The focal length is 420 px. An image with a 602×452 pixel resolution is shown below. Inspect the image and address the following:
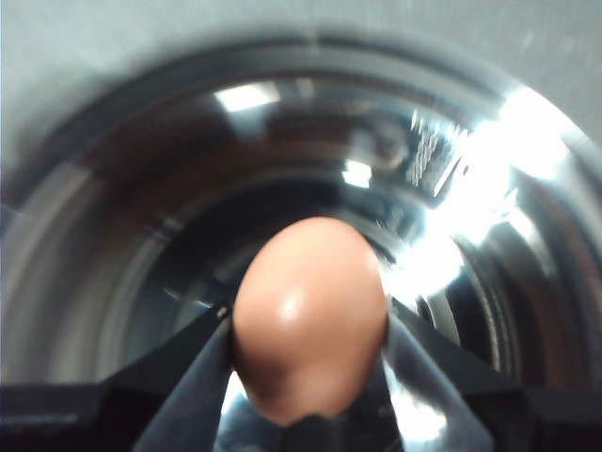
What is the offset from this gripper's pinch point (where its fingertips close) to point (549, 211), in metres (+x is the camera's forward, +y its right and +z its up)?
(0.019, 0.086, 0.031)

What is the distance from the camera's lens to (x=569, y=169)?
146 mm

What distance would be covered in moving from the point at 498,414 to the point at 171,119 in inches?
6.28

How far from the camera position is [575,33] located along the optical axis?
0.338 m

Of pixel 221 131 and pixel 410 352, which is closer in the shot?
pixel 410 352

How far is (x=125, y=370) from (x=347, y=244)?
0.195 feet

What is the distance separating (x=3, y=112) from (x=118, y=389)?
350 millimetres

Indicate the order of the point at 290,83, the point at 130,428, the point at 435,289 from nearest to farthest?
the point at 130,428
the point at 290,83
the point at 435,289

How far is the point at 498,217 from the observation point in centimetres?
17.6

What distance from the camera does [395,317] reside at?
0.373ft

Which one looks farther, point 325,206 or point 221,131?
point 325,206

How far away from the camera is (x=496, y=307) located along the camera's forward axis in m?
0.193

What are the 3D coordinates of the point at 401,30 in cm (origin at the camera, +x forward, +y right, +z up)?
(34.4, 7.5, 15.6)

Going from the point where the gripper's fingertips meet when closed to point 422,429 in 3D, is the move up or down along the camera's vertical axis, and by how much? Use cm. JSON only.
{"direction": "down", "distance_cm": 2.0}

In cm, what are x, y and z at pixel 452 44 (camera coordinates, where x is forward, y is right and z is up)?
(33.7, 11.4, 14.2)

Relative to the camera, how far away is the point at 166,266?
223 millimetres

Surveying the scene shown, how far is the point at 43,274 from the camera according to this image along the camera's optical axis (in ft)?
0.541

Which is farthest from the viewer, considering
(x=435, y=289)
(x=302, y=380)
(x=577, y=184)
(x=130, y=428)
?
(x=435, y=289)

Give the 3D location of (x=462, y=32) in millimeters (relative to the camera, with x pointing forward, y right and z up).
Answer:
(341, 123, 154)

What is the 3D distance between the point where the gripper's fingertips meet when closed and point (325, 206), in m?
0.103

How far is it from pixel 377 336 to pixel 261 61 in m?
0.121

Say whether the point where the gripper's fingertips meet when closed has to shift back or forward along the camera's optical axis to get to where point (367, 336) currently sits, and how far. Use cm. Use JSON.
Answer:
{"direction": "back", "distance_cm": 3.0}

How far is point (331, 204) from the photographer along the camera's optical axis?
9.00 inches

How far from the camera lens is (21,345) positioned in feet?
0.501

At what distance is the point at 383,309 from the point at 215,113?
11.5 centimetres

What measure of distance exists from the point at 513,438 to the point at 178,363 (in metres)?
0.063

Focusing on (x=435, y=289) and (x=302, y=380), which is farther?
(x=435, y=289)
